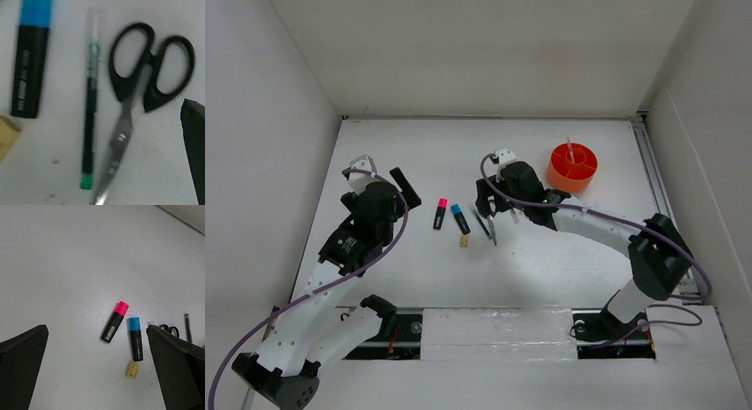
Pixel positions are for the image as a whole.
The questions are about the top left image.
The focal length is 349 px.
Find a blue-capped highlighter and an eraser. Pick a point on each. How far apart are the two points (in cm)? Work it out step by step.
Blue-capped highlighter: pixel (31, 55), depth: about 27.1 cm
Eraser: pixel (7, 137), depth: about 27.2 cm
Offset across the image: about 6.7 cm
Depth offset = 27.2 - 27.1 = 0.1 cm
Straight-line distance = sqrt(offset across the image^2 + depth offset^2) = sqrt(6.7^2 + 0.1^2) = 6.7 cm
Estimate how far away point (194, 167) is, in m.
0.131
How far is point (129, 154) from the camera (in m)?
0.262
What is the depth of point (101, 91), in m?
0.271
